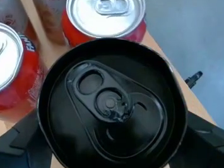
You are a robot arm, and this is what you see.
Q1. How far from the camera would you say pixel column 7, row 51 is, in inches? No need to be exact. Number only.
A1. 5

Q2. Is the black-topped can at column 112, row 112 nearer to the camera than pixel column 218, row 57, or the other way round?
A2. black-topped can at column 112, row 112

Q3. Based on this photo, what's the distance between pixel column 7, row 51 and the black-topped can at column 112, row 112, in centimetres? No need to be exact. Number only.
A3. 9

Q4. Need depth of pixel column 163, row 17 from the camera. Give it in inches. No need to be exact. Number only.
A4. 59

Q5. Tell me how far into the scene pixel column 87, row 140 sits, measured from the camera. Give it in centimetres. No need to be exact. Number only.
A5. 8

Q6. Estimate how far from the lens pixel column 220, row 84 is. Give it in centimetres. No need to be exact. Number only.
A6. 137

